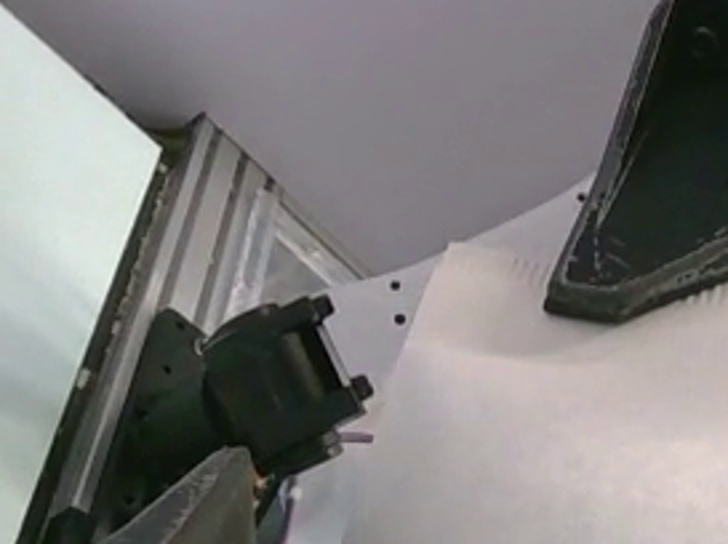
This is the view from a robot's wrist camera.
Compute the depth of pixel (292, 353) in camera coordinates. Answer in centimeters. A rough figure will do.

54cm

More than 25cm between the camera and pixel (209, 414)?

yes

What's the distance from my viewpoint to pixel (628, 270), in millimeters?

158mm

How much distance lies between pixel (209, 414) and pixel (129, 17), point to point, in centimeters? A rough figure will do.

35cm

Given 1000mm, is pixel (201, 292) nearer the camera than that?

yes

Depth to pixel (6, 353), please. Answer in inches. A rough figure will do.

23in

